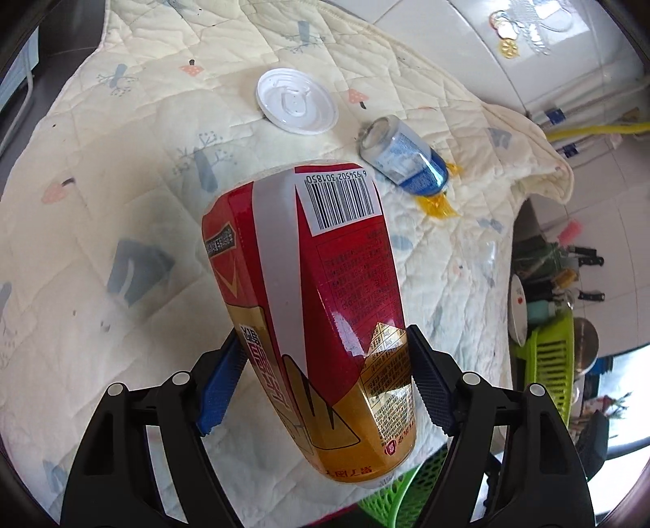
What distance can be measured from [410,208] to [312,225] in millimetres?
270

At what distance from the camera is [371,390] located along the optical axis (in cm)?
8.3

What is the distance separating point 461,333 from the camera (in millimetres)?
316

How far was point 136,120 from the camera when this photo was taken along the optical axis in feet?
0.454

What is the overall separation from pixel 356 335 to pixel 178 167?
17.3 centimetres

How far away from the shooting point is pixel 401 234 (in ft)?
0.935

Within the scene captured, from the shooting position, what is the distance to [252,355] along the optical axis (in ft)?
0.298

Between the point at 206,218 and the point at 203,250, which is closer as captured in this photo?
the point at 206,218

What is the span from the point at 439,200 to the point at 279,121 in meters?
0.233

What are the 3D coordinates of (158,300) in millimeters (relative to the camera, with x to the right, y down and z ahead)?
(-107, 24, 132)

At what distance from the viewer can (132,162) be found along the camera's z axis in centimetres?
13.4

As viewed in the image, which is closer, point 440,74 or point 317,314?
point 317,314

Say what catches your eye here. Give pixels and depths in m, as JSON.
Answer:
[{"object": "red-and-gold drink bottle", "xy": [313, 309], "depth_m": 0.075}]

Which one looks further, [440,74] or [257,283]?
[440,74]

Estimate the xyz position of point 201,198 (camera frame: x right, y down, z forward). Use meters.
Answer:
(-0.092, -0.047, 0.163)

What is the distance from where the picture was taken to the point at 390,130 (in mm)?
231

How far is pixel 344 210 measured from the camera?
83 millimetres

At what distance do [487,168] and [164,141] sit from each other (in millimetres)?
432
